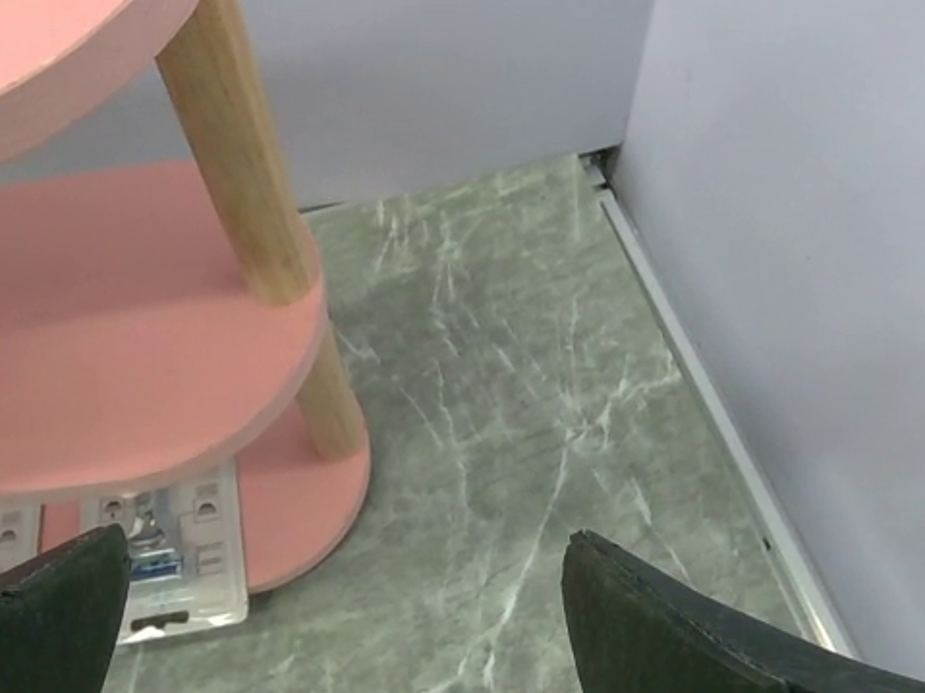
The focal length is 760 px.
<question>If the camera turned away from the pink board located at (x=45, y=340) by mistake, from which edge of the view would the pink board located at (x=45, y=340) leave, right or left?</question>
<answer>left</answer>
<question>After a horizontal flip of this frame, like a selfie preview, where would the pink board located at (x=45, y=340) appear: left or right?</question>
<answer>right</answer>
